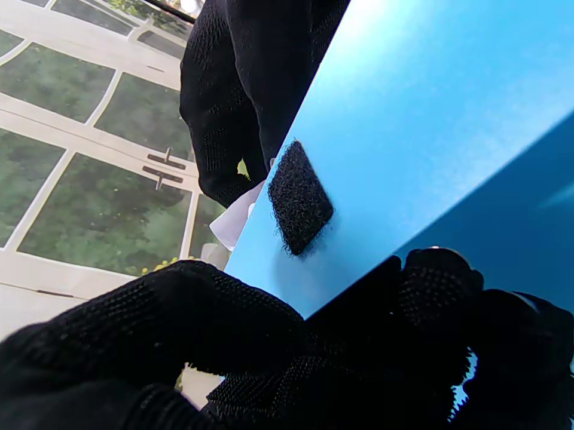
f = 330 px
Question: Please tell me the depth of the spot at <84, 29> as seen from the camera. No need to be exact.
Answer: 79 centimetres

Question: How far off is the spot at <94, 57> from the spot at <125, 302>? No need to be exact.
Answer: 87 centimetres

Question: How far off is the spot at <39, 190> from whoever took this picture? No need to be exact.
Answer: 50 centimetres

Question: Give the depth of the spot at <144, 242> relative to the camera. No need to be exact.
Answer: 52 centimetres

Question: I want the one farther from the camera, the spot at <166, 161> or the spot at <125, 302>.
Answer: The spot at <166, 161>

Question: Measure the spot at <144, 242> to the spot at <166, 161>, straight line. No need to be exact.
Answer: 19 centimetres

